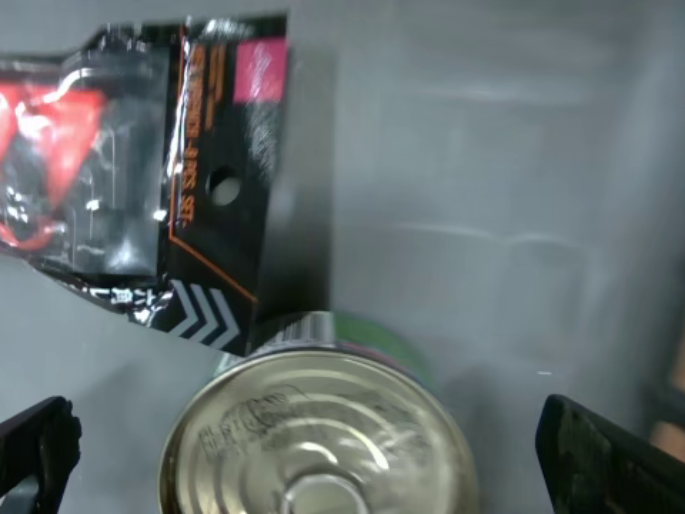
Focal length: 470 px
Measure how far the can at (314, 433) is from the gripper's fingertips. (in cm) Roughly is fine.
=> 2
